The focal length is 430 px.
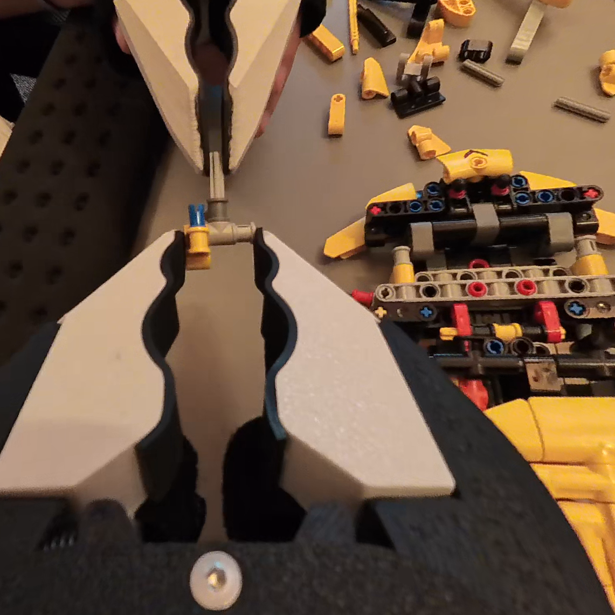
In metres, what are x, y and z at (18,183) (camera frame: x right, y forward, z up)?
(-0.162, 0.212, 0.070)

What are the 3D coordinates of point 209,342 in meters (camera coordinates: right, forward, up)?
(-0.049, 0.201, -0.016)

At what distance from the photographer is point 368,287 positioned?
0.208 m

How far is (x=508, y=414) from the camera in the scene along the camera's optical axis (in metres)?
0.125

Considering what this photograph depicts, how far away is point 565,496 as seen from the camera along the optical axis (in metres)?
0.118

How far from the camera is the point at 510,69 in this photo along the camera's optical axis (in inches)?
9.74

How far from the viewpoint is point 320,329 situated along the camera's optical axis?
0.095m

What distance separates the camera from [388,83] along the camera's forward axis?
0.820 ft

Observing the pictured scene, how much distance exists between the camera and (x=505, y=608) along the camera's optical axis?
0.059 m

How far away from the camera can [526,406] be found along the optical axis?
0.126 metres

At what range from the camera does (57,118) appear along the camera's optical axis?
22.6cm

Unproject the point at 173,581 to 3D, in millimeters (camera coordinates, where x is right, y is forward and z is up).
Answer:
(-16, 49, -31)
